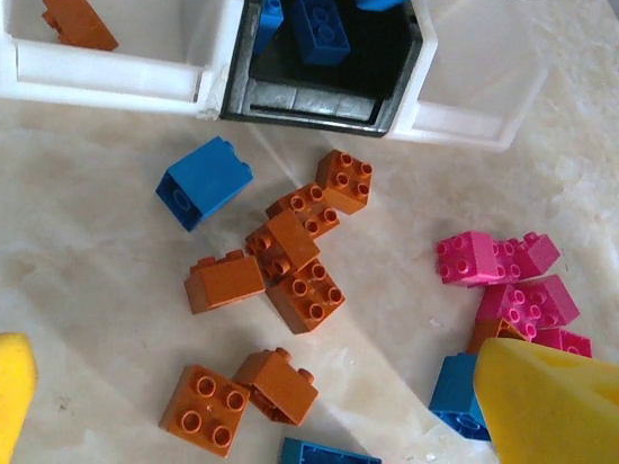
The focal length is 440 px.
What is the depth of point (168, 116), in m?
0.278
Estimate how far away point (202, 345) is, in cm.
23.5
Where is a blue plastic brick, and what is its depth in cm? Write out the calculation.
Pixel: (209, 176)
Edges: (168, 208), (234, 155)
Span in the image = √((234 - 168)² + (208 - 155)²) = 85 px
Physical span ≈ 4.9 cm
Depth = focal length · physical span / span in the image = 440 · 4.9 / 85 = 25.4 cm
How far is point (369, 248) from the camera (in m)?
0.301
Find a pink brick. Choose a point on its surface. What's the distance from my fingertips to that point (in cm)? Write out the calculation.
Where the fingertips would meet: pixel (255, 359), depth ≈ 9.4 cm
Pink brick: pixel (559, 339), depth ≈ 30.6 cm
Ahead = object depth - fingertip depth = 30.6 - 9.4 = 21.2 cm
Right of the fingertips ≈ 21.5 cm
Down from the fingertips ≈ 6.5 cm
Total distance = √(ahead² + right² + down²) = √(21.2² + 21.5² + 6.5²) = 30.9 cm
